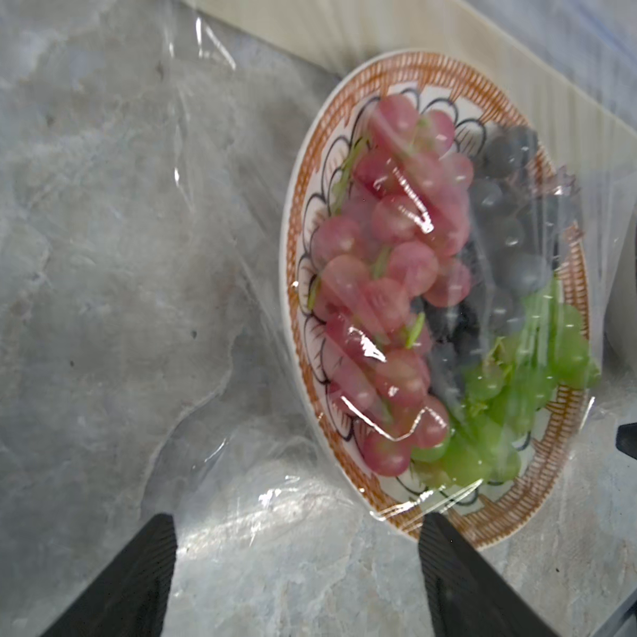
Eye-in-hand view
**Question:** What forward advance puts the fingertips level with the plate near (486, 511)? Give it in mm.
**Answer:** 46mm

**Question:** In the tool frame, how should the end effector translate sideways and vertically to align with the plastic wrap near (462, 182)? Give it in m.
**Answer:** 0.068m right / 0.070m up

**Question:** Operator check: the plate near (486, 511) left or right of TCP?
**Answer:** right

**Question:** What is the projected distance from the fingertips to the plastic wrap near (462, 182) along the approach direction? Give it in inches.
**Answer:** 3.8in

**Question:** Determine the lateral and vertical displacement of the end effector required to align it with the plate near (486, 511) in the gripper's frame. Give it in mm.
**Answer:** 85mm right / 57mm down

